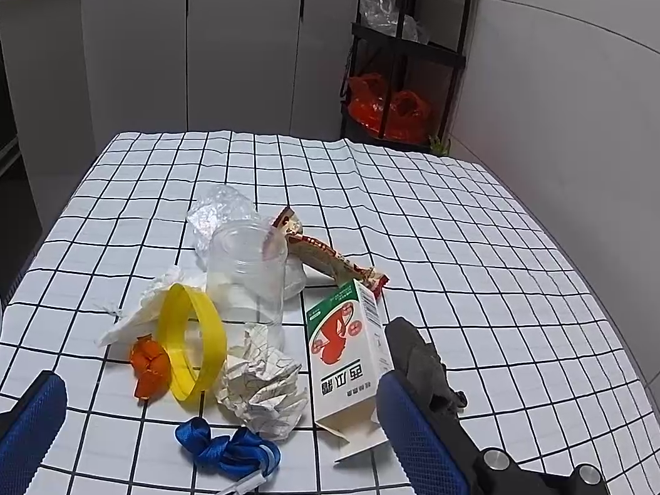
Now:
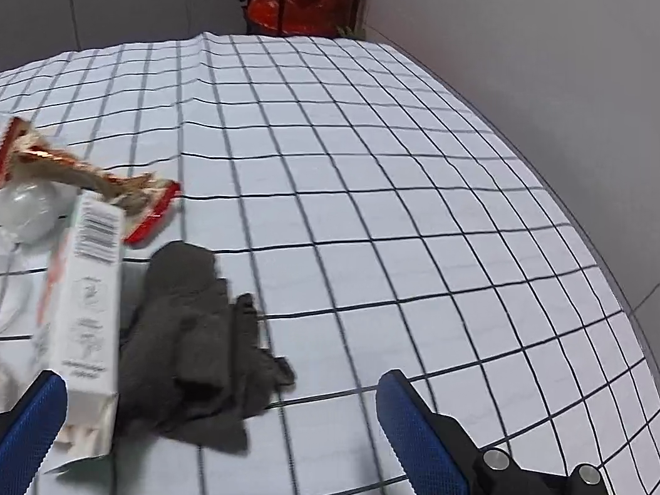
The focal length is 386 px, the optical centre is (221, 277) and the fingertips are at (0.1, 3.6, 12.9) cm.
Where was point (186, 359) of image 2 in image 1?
[435, 385]
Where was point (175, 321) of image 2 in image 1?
[427, 363]
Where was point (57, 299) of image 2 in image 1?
[365, 346]
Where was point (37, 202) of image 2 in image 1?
[293, 273]
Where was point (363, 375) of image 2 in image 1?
[495, 406]
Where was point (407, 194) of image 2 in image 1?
[508, 297]
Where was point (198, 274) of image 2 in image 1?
[419, 339]
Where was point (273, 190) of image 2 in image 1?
[431, 288]
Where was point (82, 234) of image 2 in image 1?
[364, 306]
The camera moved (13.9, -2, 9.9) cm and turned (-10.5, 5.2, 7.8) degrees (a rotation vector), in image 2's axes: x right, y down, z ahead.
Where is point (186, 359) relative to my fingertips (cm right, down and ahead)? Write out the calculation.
Match in image 1: (435, 385)
Lens distortion: too large to triangulate
Depth ~ 14.1 cm
Right of the camera = (x - centre x) * depth / focal length = (186 - 221) * 14.1 / 386 = -1.3 cm
Down from the camera = (y - centre y) * depth / focal length = (359 - 277) * 14.1 / 386 = 3.0 cm
Offset = (right, down, depth) - fingertips = (-1.3, 3.0, 14.1) - (0.1, 3.6, 12.9) = (-1.4, -0.6, 1.2) cm
Would closing now pinch that exact spot? maybe
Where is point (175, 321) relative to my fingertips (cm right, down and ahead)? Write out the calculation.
Match in image 1: (427, 363)
Lens distortion: too large to triangulate
Depth ~ 14.8 cm
Right of the camera = (x - centre x) * depth / focal length = (175 - 221) * 14.8 / 386 = -1.8 cm
Down from the camera = (y - centre y) * depth / focal length = (321 - 277) * 14.8 / 386 = 1.7 cm
Offset = (right, down, depth) - fingertips = (-1.8, 1.7, 14.8) - (0.1, 3.6, 12.9) = (-1.9, -1.9, 1.9) cm
Would closing now pinch that exact spot? no
